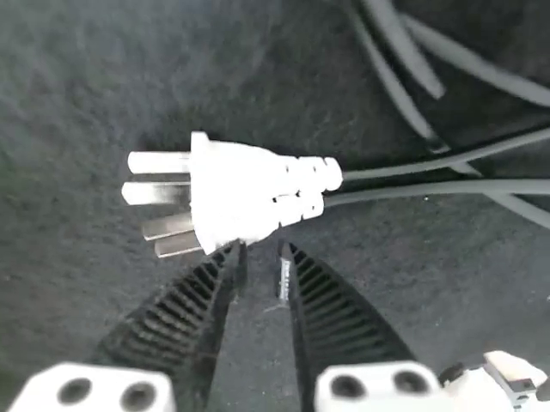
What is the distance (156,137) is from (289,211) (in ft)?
0.142

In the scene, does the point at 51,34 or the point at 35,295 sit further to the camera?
the point at 35,295

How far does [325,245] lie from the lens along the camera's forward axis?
0.454ft

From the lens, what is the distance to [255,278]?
14.7 cm

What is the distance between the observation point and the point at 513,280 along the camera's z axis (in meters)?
0.163

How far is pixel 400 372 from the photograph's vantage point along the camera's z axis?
0.253 ft

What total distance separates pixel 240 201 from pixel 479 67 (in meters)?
0.071

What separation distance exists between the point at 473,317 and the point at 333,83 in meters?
0.140

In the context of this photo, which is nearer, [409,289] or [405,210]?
[405,210]

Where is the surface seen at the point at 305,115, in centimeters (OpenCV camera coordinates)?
(0.9, -2.3, 10.3)

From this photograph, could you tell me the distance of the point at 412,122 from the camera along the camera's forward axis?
0.106 m

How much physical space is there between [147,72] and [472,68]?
0.080 m

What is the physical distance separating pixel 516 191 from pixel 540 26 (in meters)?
0.052

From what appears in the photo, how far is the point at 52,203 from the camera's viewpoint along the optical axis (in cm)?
11.4

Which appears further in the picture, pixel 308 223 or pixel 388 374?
pixel 308 223

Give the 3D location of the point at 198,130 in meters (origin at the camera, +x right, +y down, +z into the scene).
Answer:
(-0.019, -0.018, 0.103)

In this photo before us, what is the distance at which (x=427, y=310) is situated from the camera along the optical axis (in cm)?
17.2

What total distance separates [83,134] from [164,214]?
0.034 m

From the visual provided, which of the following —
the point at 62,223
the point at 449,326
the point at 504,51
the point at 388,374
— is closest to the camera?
the point at 388,374

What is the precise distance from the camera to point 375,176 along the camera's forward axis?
117mm

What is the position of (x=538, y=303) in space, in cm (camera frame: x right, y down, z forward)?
(12.1, 4.7, 17.7)

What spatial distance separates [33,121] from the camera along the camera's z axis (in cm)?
9.6

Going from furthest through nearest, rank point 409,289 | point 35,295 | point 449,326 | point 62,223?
point 449,326 → point 409,289 → point 35,295 → point 62,223
